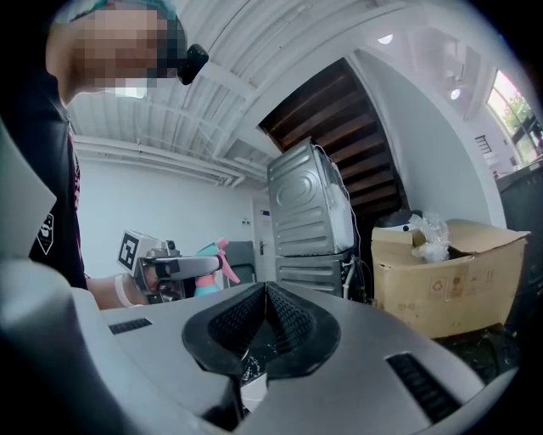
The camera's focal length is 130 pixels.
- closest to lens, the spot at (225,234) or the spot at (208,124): spot at (208,124)
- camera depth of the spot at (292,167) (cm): 94
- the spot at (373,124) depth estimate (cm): 102
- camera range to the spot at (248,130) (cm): 139
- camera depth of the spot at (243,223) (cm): 243
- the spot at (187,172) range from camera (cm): 183
